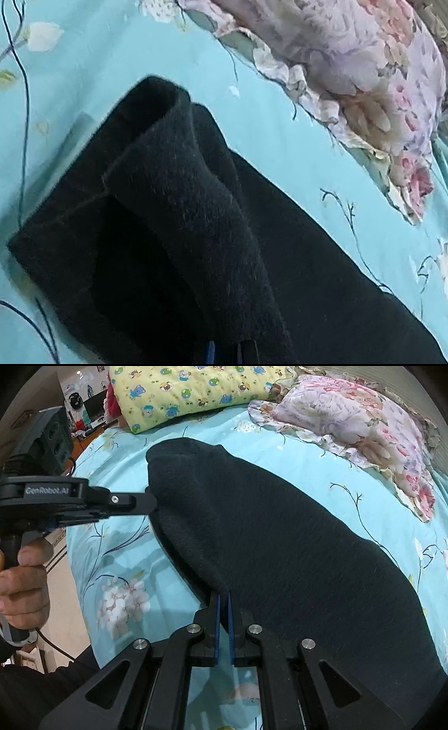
The estimated depth of the spot at (345, 352) from the camera is 209 mm.
The camera depth at the spot at (38, 274) is 129 mm.
From where the picture was taken, the spot at (405, 167) is about 458 mm away.
